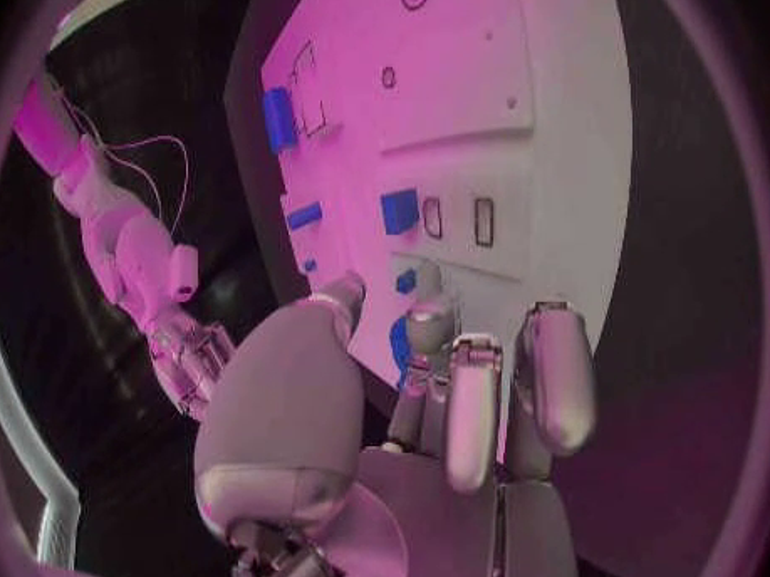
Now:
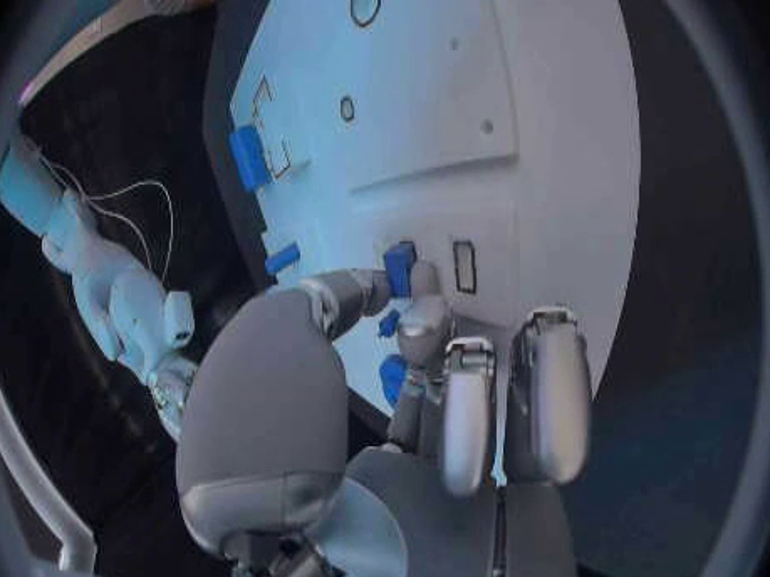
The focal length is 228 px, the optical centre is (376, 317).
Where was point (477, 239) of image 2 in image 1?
[496, 196]
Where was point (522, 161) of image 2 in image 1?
[538, 134]
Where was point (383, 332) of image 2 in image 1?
[399, 287]
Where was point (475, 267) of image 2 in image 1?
[493, 221]
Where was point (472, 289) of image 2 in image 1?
[489, 242]
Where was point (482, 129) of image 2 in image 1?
[507, 104]
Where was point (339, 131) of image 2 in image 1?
[377, 97]
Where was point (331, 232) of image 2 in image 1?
[356, 192]
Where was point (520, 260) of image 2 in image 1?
[533, 220]
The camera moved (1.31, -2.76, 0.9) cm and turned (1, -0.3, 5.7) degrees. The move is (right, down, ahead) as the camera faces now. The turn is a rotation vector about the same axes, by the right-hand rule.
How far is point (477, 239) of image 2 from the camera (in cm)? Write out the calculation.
Match in image 1: (496, 196)
Lens distortion: too large to triangulate
Depth by eye ≈ 10.2 cm
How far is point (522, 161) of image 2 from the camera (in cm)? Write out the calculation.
Match in image 1: (538, 134)
Lens distortion: too large to triangulate
Depth by eye ≈ 7.5 cm
